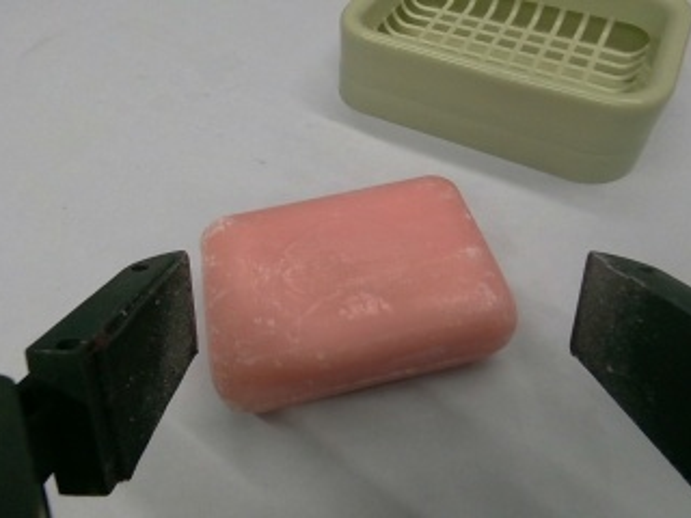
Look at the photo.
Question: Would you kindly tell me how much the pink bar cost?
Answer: I'm sorry, but I can't tell its price from the photo.

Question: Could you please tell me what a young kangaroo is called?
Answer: A young kangaroo is called a joey.

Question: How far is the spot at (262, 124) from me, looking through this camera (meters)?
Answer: Somewhere near 0.198 m.

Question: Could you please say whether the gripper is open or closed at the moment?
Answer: The gripper is open, with its two jaws apart.

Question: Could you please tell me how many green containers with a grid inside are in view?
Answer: Just one.

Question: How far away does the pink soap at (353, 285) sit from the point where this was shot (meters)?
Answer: That's 0.117 m.

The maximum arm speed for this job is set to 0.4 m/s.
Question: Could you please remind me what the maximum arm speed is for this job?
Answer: The maximum arm speed is 0.4 m/s.

